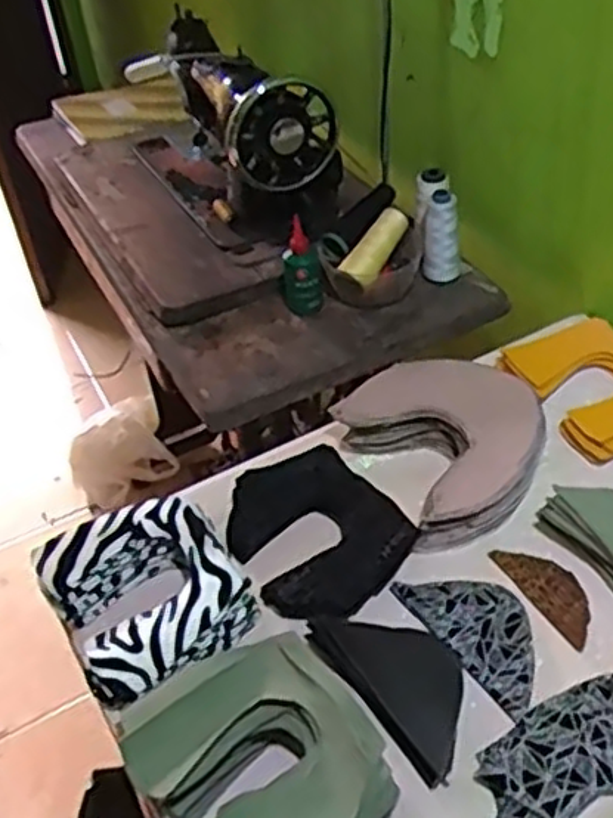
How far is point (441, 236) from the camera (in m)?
1.037
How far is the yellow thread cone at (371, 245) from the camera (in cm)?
103.5
